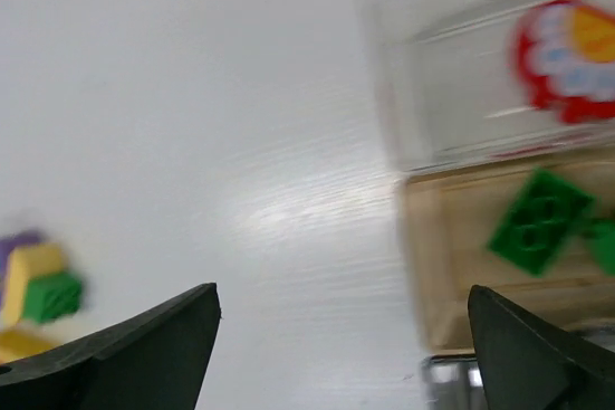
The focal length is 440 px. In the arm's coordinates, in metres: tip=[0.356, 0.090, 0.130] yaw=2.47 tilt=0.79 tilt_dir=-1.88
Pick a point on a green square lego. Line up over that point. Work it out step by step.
Green square lego: pixel (53, 297)
Going straight down, the gripper lands at: (416, 245)
Error right in the picture ≈ -0.271 m
Error up in the picture ≈ -0.052 m
Picture right, in the arm's axes = (cos(yaw), sin(yaw)) = (cos(2.47), sin(2.47)) = (-0.783, 0.622)
Picture up, in the arm's axes = (-sin(yaw), cos(yaw)) = (-0.622, -0.783)
Move = error right × picture right + error up × picture up = -0.271 × (-0.783, 0.622) + (-0.052) × (-0.622, -0.783) = (0.245, -0.128) m
Goal = tip + move = (0.356, 0.090) + (0.245, -0.128) = (0.601, -0.038) m
Distance to move = √(0.245² + (-0.128)²) = 0.276 m
Already lined up (within 0.02 m)? 0.276 ≥ 0.02, so no
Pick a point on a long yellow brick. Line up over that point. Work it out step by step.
Long yellow brick: pixel (38, 259)
Going straight down, the gripper lands at: (416, 245)
Error right in the picture ≈ -0.292 m
Error up in the picture ≈ -0.025 m
Picture right, in the arm's axes = (cos(yaw), sin(yaw)) = (cos(2.47), sin(2.47)) = (-0.783, 0.622)
Picture up, in the arm's axes = (-sin(yaw), cos(yaw)) = (-0.622, -0.783)
Move = error right × picture right + error up × picture up = -0.292 × (-0.783, 0.622) + (-0.025) × (-0.622, -0.783) = (0.244, -0.162) m
Goal = tip + move = (0.356, 0.090) + (0.244, -0.162) = (0.600, -0.072) m
Distance to move = √(0.244² + (-0.162)²) = 0.293 m
Already lined up (within 0.02 m)? 0.293 ≥ 0.02, so no
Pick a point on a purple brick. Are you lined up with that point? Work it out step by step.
Purple brick: pixel (3, 247)
Going straight down, the gripper lands at: (416, 245)
Error right in the picture ≈ -0.323 m
Error up in the picture ≈ -0.016 m
Picture right, in the arm's axes = (cos(yaw), sin(yaw)) = (cos(2.47), sin(2.47)) = (-0.783, 0.622)
Picture up, in the arm's axes = (-sin(yaw), cos(yaw)) = (-0.622, -0.783)
Move = error right × picture right + error up × picture up = -0.323 × (-0.783, 0.622) + (-0.016) × (-0.622, -0.783) = (0.263, -0.188) m
Goal = tip + move = (0.356, 0.090) + (0.263, -0.188) = (0.619, -0.098) m
Distance to move = √(0.263² + (-0.188)²) = 0.323 m
Lined up (within 0.02 m)? 0.323 ≥ 0.02, so no
